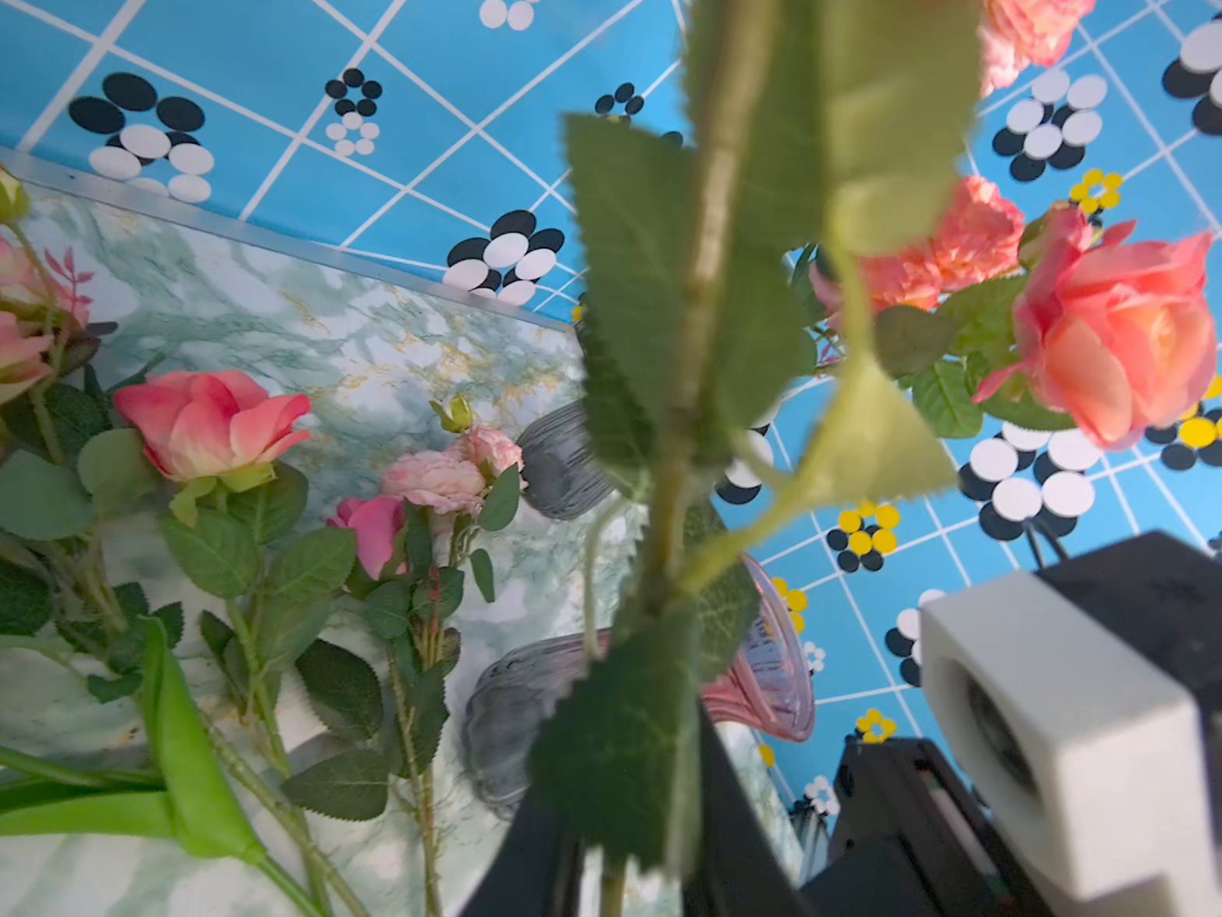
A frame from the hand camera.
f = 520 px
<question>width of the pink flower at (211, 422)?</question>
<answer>51 mm</answer>
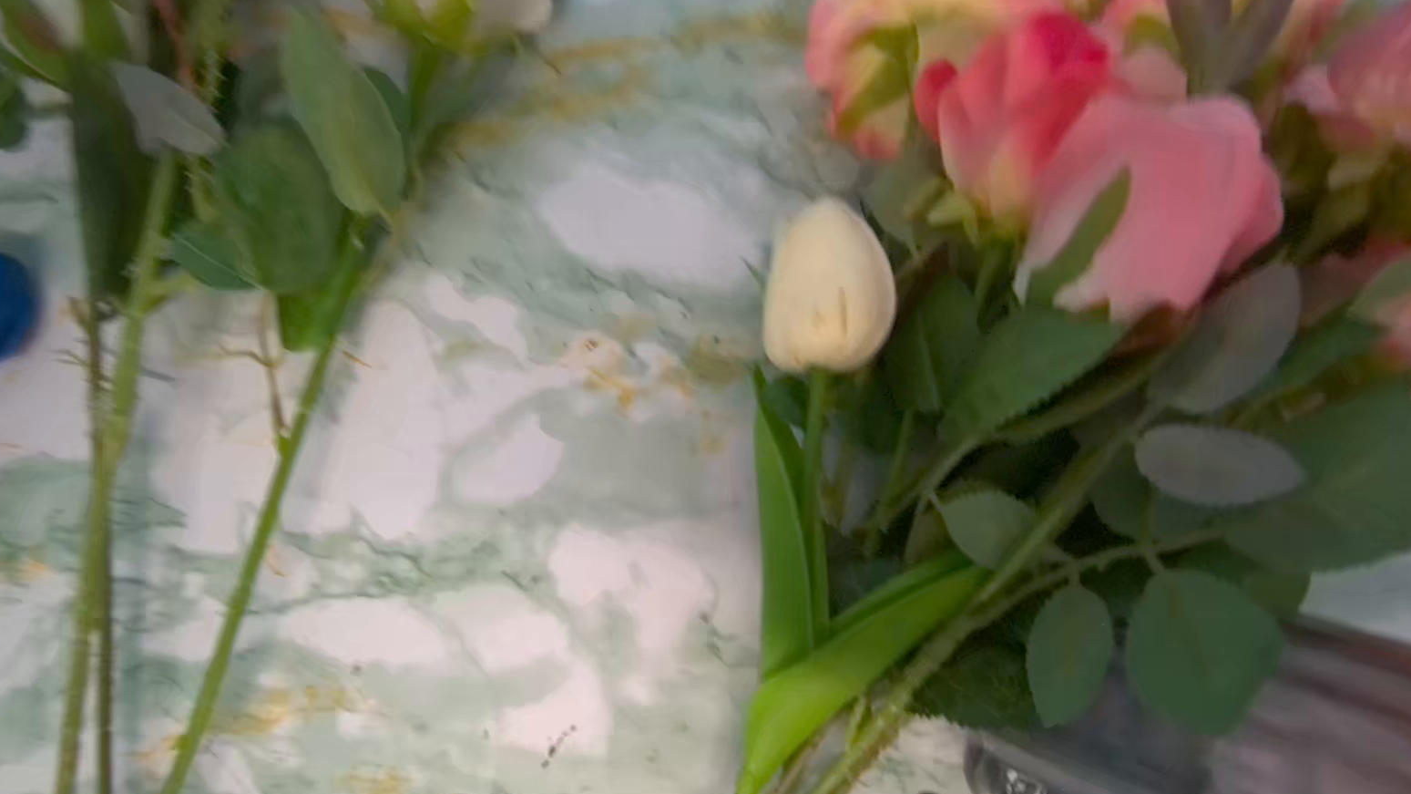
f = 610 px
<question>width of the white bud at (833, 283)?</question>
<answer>34 mm</answer>
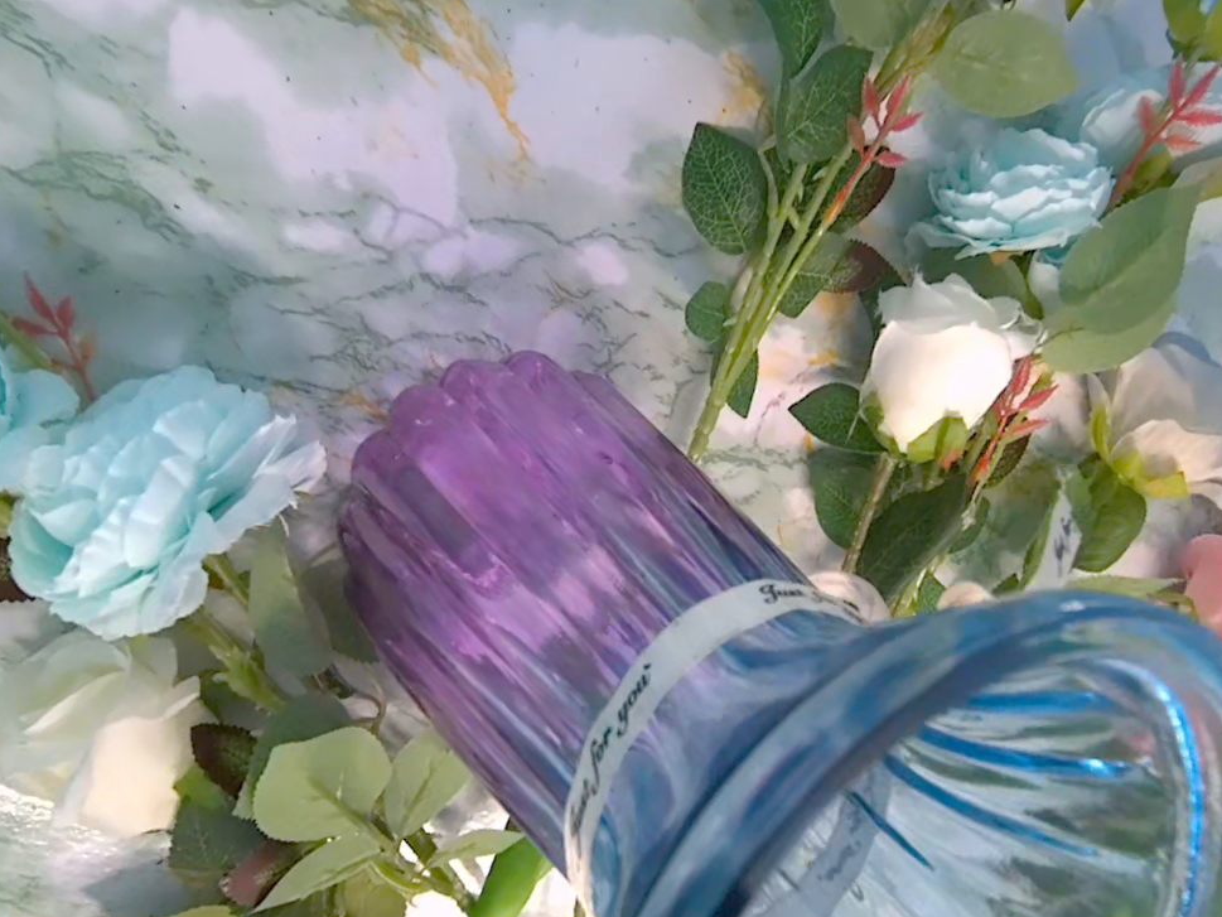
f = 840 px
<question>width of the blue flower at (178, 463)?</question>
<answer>44 mm</answer>
